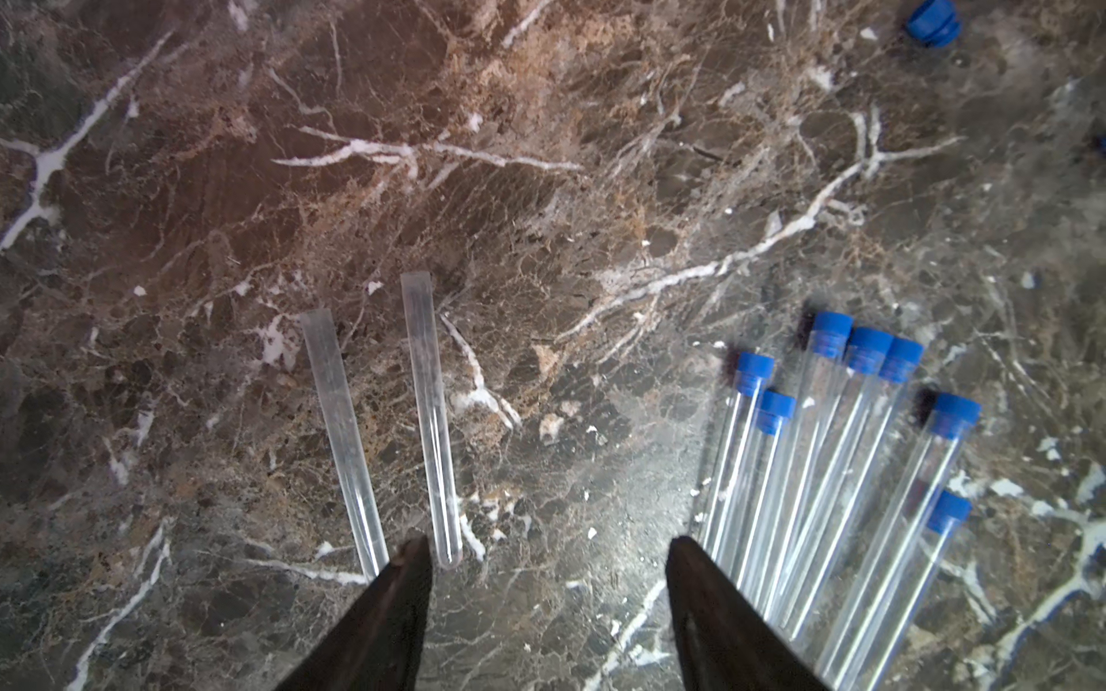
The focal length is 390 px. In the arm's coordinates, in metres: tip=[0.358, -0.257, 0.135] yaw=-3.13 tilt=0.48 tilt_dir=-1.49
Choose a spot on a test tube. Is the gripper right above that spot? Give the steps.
Test tube: pixel (416, 284)
Where the gripper would land: (552, 436)
Gap right in the picture ≈ -0.074 m
Gap up in the picture ≈ 0.080 m
Picture right, in the arm's axes = (cos(yaw), sin(yaw)) = (cos(-3.13), sin(-3.13)) = (-1.000, -0.012)
Picture up, in the arm's axes = (-sin(yaw), cos(yaw)) = (0.012, -1.000)
Move = gap right * picture right + gap up * picture up = -0.074 * (-1.000, -0.012) + 0.080 * (0.012, -1.000) = (0.075, -0.079) m
Goal = tip + move = (0.358, -0.257) + (0.075, -0.079) = (0.433, -0.336) m
Length of the move = sqrt(0.075^2 + (-0.079)^2) = 0.109 m
Lined up (within 0.02 m)? 0.109 >= 0.02, so no
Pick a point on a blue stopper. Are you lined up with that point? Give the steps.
Blue stopper: pixel (931, 25)
Where the gripper would land: (552, 436)
Gap right in the picture ≈ 0.191 m
Gap up in the picture ≈ 0.195 m
Picture right, in the arm's axes = (cos(yaw), sin(yaw)) = (cos(-3.13), sin(-3.13)) = (-1.000, -0.012)
Picture up, in the arm's axes = (-sin(yaw), cos(yaw)) = (0.012, -1.000)
Move = gap right * picture right + gap up * picture up = 0.191 * (-1.000, -0.012) + 0.195 * (0.012, -1.000) = (-0.189, -0.197) m
Goal = tip + move = (0.358, -0.257) + (-0.189, -0.197) = (0.169, -0.454) m
Length of the move = sqrt((-0.189)^2 + (-0.197)^2) = 0.273 m
Lined up (within 0.02 m)? 0.273 >= 0.02, so no
